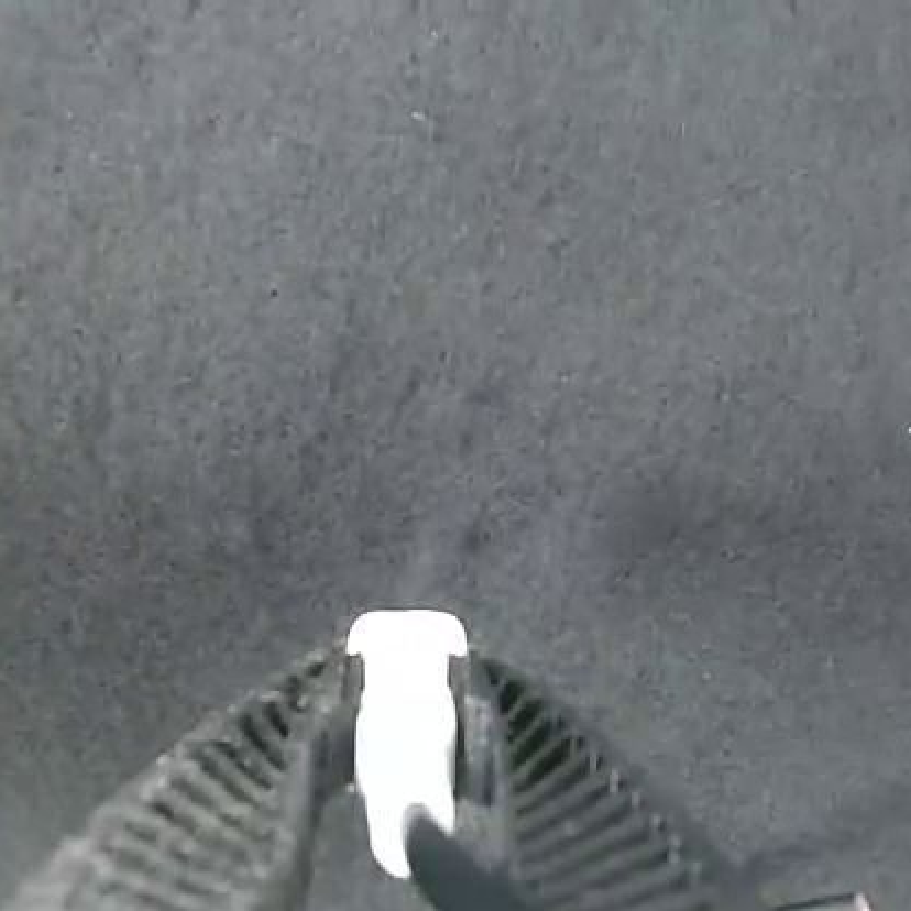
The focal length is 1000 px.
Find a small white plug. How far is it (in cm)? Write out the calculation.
Location: (410, 751)
Edge pixels: (355, 744), (456, 744)
Size in the image = 456 - 355 = 101 px
True size: about 1.2 cm
Distance = focal length * true size / size in the image = 1000 * 1.2 / 101 = 11.9 cm
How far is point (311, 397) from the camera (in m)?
0.181
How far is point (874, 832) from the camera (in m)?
0.188
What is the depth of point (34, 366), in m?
0.183
